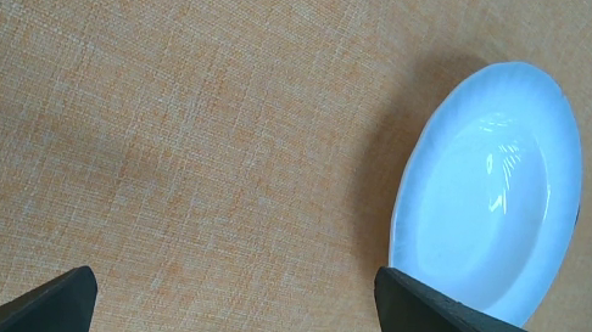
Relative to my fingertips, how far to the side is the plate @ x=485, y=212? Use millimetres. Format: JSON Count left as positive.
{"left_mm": -187}
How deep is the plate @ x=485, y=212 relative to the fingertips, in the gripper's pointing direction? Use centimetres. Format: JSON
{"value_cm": 15.1}
